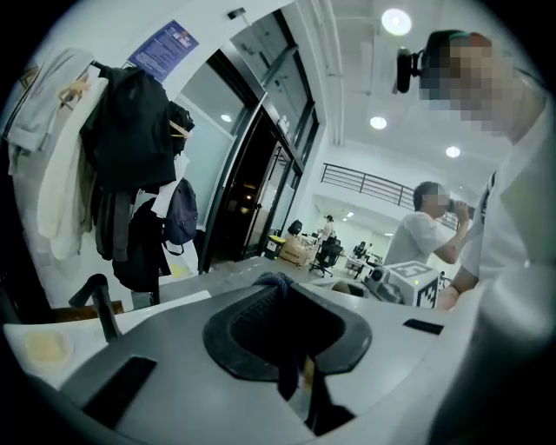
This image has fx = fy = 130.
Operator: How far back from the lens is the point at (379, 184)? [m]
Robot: Its depth is about 4.23 m.
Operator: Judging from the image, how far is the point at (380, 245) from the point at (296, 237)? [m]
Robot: About 4.03 m apart.
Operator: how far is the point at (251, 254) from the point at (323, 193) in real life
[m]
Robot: Best guess: 3.58 m.
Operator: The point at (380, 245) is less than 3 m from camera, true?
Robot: No
